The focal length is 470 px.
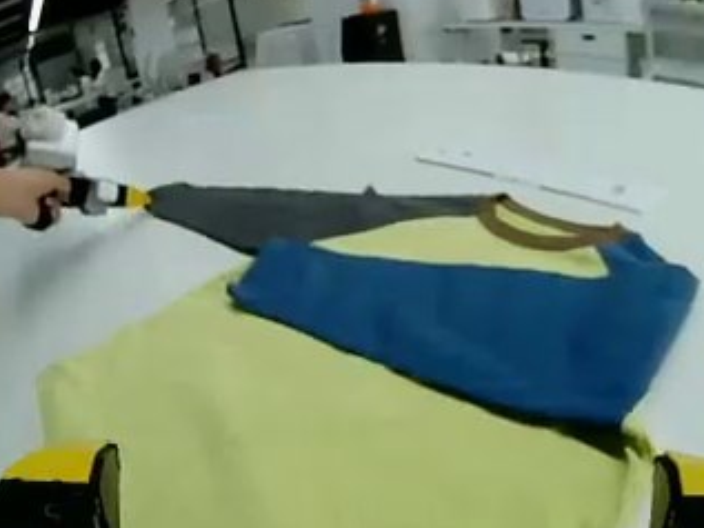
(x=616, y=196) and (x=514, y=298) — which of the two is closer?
(x=514, y=298)

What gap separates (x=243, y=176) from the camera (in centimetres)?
63.7

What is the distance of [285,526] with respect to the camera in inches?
7.74

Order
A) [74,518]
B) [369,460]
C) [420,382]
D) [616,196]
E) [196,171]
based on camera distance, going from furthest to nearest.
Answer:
[196,171] → [616,196] → [420,382] → [369,460] → [74,518]

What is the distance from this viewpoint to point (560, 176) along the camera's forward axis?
46.1 centimetres

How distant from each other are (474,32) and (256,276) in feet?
10.348

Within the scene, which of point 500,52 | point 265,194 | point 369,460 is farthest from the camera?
point 500,52

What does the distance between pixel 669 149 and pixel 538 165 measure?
7.39 inches

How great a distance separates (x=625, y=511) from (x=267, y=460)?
0.586 feet

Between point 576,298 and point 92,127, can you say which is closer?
point 576,298

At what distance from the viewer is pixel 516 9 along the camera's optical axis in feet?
7.511

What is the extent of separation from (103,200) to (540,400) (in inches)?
19.80

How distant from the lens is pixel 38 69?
446.8 cm

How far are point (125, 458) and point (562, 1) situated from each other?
260.1cm

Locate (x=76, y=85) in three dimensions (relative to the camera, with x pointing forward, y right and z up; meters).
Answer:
(4.536, -3.252, 2.030)

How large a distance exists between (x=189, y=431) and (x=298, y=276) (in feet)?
0.513

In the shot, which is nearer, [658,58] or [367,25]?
[658,58]

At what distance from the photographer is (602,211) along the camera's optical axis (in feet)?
1.268

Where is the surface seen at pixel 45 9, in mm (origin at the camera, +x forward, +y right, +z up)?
(4252, -3830, 3036)

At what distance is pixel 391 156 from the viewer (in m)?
0.602

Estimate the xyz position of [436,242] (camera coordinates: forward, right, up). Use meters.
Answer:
(0.384, 0.070, 0.017)

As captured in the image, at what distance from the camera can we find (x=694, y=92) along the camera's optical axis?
2.259 ft

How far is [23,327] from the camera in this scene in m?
0.400
